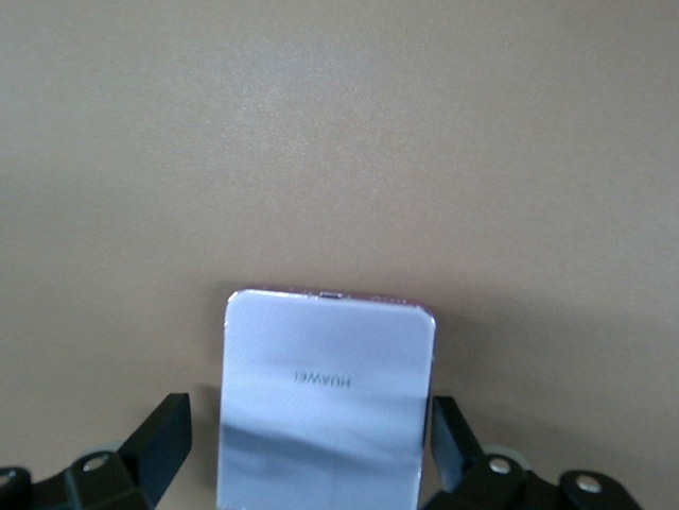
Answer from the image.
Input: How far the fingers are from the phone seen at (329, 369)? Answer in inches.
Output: 1.3 in
